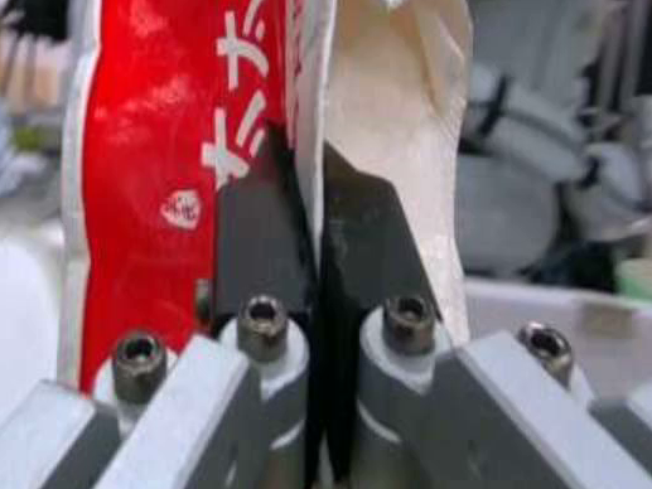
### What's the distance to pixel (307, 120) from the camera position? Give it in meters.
About 0.118 m

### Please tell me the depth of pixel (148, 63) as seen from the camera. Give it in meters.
About 0.145 m

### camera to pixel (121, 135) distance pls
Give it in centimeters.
About 14.1 cm

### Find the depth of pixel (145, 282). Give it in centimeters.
About 13.9 cm

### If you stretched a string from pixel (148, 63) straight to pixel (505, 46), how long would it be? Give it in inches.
About 32.6 in

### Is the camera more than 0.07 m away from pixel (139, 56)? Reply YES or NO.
YES

